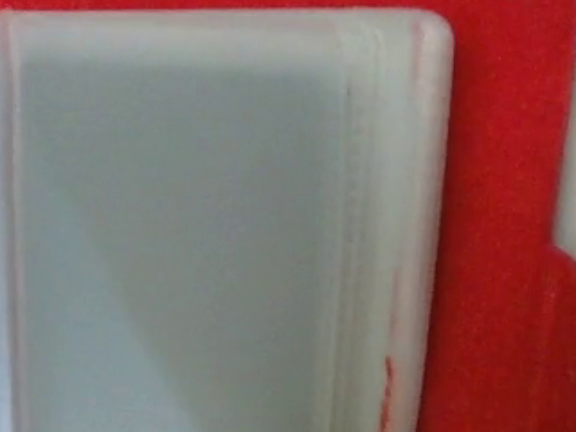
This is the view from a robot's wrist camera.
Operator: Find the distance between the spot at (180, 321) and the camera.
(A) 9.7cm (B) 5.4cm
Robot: A
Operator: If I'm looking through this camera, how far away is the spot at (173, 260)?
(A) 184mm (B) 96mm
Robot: B
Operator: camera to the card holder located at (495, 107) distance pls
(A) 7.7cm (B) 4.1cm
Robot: A
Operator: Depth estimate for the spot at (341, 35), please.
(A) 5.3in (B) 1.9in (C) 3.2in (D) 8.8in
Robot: C
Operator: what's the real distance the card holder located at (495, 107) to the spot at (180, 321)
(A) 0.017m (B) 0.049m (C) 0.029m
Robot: B
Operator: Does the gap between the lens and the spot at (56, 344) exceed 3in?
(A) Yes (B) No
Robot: A
